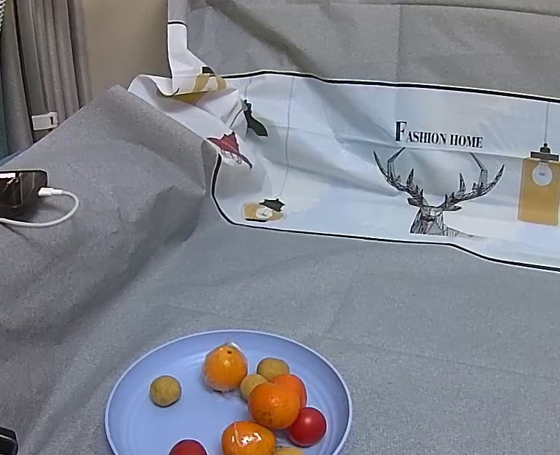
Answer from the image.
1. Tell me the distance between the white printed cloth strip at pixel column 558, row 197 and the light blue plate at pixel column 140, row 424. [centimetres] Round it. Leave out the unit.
63
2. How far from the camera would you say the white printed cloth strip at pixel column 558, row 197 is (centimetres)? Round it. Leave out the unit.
72
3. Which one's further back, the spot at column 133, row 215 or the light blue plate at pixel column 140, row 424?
spot at column 133, row 215
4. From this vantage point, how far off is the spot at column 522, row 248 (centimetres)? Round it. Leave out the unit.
68
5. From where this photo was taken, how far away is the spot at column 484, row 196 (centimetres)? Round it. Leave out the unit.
76
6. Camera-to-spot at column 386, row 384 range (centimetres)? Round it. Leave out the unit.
47
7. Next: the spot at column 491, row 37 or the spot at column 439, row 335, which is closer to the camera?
spot at column 439, row 335
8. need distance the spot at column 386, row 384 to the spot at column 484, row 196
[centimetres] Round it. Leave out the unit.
40
